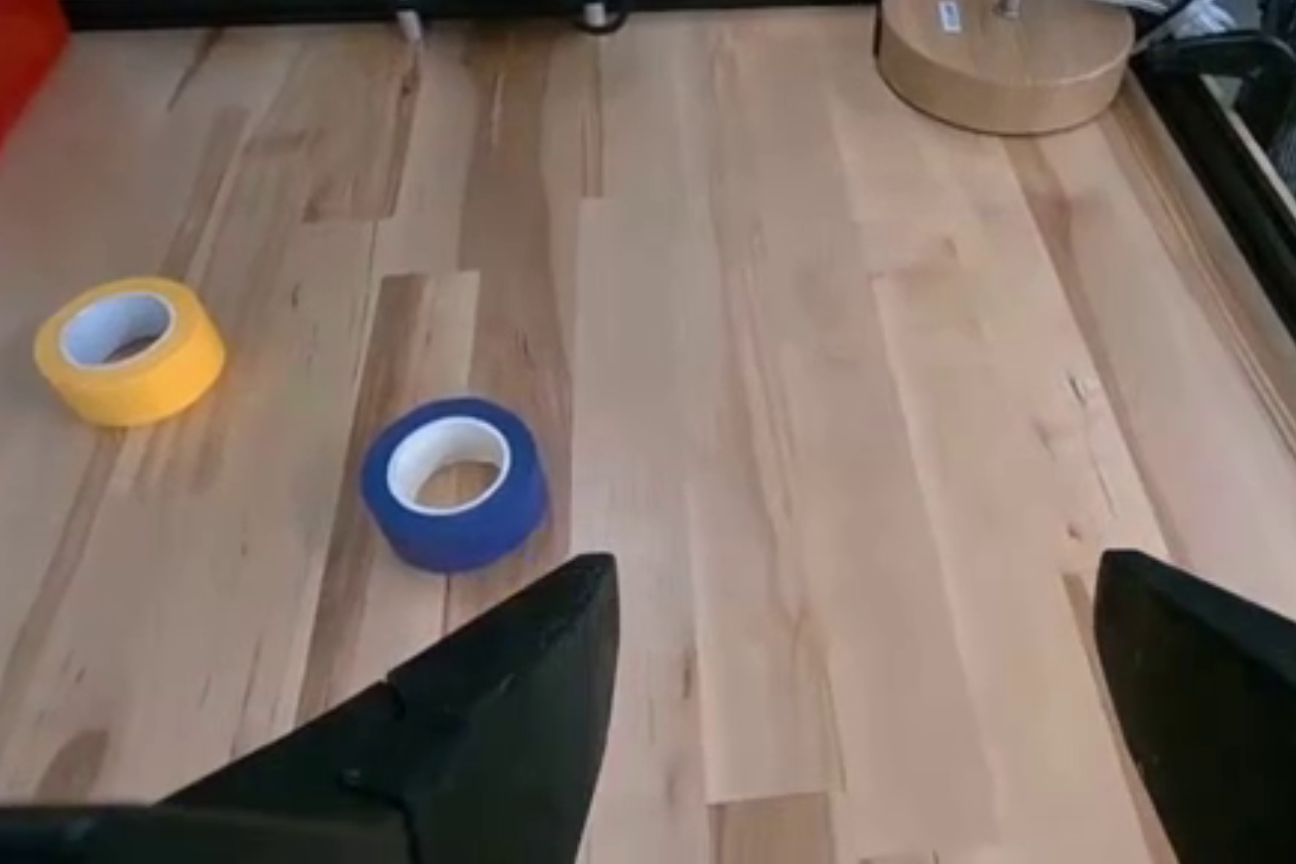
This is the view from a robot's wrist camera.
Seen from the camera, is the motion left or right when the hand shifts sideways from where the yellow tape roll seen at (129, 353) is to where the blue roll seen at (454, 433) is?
Right.
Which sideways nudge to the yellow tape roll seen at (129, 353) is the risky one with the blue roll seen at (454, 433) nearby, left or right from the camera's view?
Right.
